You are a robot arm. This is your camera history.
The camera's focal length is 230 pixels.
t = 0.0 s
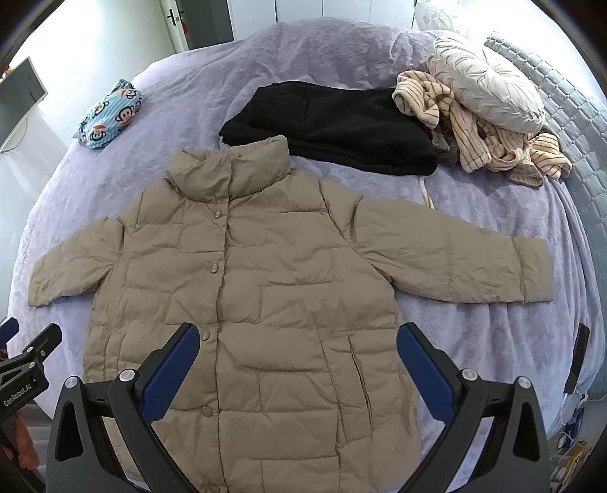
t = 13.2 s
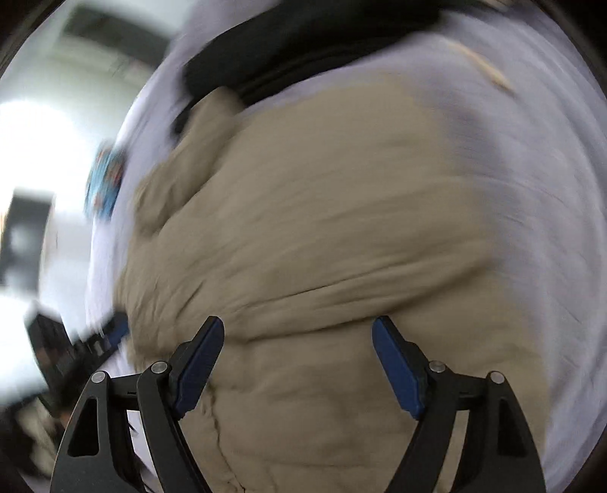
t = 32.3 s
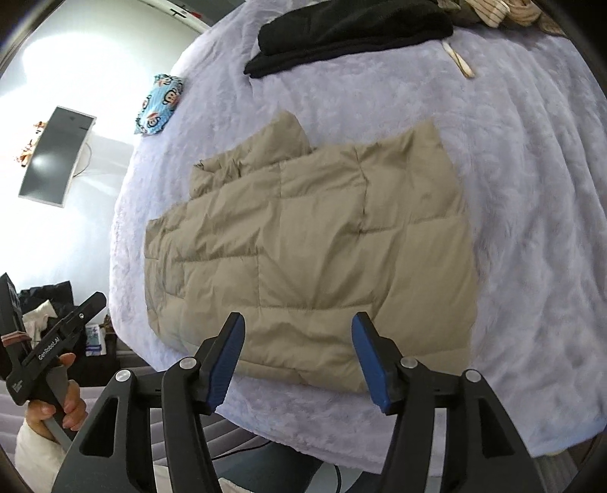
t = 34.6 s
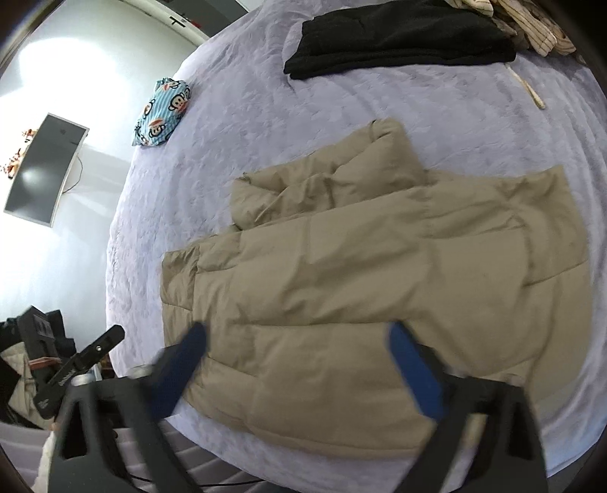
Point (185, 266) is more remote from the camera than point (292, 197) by 4.4 cm.
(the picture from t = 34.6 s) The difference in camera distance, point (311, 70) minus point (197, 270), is 4.8 cm.
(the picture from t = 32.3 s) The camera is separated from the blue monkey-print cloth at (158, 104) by 61.4 cm.
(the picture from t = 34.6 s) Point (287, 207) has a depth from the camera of 25.2 cm.
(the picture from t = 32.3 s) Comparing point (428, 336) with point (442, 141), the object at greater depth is point (442, 141).
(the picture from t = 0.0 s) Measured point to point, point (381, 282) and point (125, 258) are 41.5 cm apart.
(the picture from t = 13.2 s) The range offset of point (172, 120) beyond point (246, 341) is 19.1 cm.
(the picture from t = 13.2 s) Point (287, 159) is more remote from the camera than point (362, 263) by 3.2 cm.
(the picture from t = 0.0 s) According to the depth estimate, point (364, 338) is 27.5 cm from the camera.
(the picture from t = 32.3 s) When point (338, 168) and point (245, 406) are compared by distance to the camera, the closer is point (338, 168).
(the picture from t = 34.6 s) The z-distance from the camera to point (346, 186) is 21.8 cm.
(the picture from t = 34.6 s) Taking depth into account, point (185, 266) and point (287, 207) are 16.5 cm apart.
